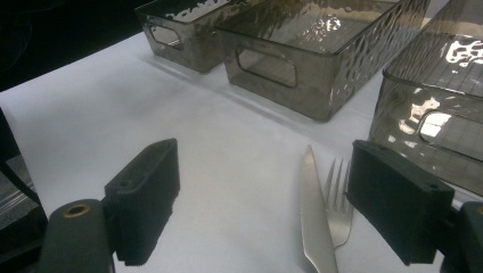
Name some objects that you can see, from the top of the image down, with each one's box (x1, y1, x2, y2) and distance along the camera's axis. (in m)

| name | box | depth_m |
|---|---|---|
| gray transparent plastic bin | [370, 0, 483, 196] | 0.163 |
| gray transparent plastic bin | [218, 0, 429, 121] | 0.214 |
| gray transparent plastic bin | [134, 0, 261, 73] | 0.331 |
| silver knife | [301, 146, 337, 273] | 0.160 |
| silver fork | [324, 159, 353, 248] | 0.187 |

